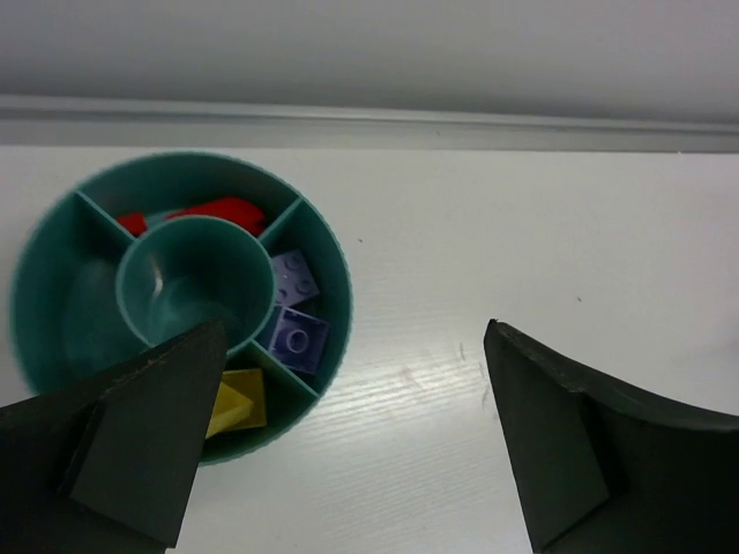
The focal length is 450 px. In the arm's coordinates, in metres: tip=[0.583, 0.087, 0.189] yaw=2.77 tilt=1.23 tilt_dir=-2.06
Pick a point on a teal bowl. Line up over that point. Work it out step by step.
Teal bowl: pixel (86, 314)
Spot straight below the gripper: (294, 376)
Gap right in the image ≈ -0.116 m
Gap up in the image ≈ 0.034 m
Image right, in the arm's axes = (cos(yaw), sin(yaw)) = (cos(2.77), sin(2.77)) = (-0.932, 0.363)
Image up, in the arm's axes = (-sin(yaw), cos(yaw)) = (-0.363, -0.932)
Move = gap right × image right + gap up × image up = -0.116 × (-0.932, 0.363) + 0.034 × (-0.363, -0.932) = (0.096, -0.074) m
New position = tip + move = (0.583, 0.087) + (0.096, -0.074) = (0.679, 0.013) m
Distance to move = √(0.096² + (-0.074)²) = 0.121 m
Lined up to begin with (within 0.02 m)? 0.121 ≥ 0.02, so no
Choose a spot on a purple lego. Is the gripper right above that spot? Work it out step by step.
Purple lego: pixel (296, 283)
Spot straight below the gripper: (294, 376)
Gap right in the image ≈ -0.002 m
Gap up in the image ≈ 0.056 m
Image right, in the arm's axes = (cos(yaw), sin(yaw)) = (cos(2.77), sin(2.77)) = (-0.932, 0.363)
Image up, in the arm's axes = (-sin(yaw), cos(yaw)) = (-0.363, -0.932)
Move = gap right × image right + gap up × image up = -0.002 × (-0.932, 0.363) + 0.056 × (-0.363, -0.932) = (-0.018, -0.053) m
New position = tip + move = (0.583, 0.087) + (-0.018, -0.053) = (0.565, 0.034) m
Distance to move = √((-0.018)² + (-0.053)²) = 0.056 m
Lined up (within 0.02 m)? 0.056 ≥ 0.02, so no
